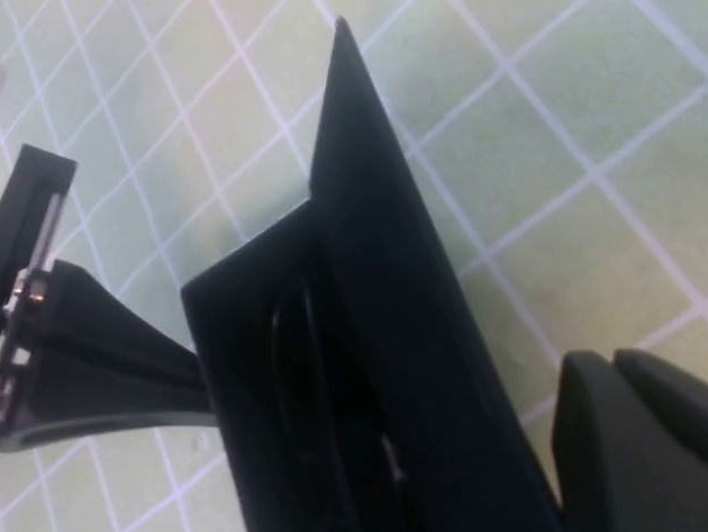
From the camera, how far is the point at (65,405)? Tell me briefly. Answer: 211 millimetres from the camera.
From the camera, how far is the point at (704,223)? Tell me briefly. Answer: 210 millimetres from the camera.
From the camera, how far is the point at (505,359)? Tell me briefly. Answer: 236 millimetres from the camera.
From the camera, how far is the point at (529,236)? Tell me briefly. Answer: 240 millimetres from the camera.
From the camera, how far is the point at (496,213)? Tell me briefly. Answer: 249 millimetres from the camera.
